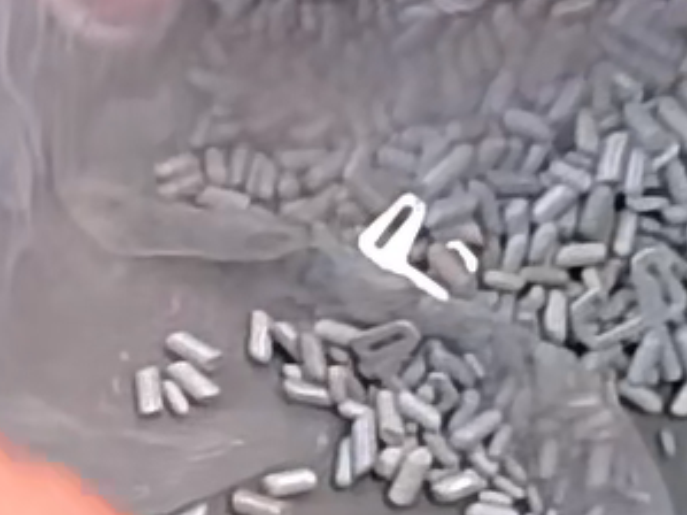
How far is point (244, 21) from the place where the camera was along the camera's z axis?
56.6 cm

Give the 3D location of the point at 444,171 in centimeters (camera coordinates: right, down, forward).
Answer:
(3.8, -3.2, 50.8)

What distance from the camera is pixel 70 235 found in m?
0.52

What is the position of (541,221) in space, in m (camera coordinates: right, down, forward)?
(0.074, -0.013, 0.506)

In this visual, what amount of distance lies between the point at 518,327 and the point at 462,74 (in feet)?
0.35

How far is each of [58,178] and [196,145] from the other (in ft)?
0.21

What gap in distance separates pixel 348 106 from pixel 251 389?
0.12 metres

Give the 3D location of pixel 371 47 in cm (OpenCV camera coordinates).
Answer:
(1.1, -8.7, 55.3)

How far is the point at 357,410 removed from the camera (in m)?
0.50

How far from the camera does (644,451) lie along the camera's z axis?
504 millimetres

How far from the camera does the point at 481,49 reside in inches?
21.03

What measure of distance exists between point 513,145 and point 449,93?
36 millimetres

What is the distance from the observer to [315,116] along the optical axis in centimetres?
53.8

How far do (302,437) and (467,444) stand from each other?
0.06 metres

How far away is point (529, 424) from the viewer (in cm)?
50.0

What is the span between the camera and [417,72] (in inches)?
21.18

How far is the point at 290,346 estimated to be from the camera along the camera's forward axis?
0.51 meters

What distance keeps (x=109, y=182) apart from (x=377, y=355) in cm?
12.9
